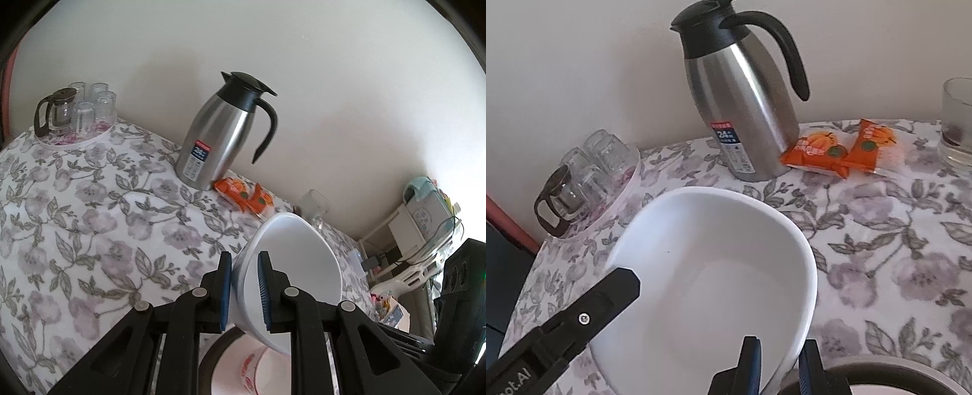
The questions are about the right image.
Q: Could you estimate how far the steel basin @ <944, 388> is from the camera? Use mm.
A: About 148 mm from the camera.
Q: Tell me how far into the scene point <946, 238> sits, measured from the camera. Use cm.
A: Somewhere near 28.2 cm.
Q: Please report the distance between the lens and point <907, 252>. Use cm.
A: Roughly 29.4 cm.
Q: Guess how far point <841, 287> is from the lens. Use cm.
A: I'd estimate 30.3 cm.
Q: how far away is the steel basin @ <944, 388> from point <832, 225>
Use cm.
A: 23.5 cm
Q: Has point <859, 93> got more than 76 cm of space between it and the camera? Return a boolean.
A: false
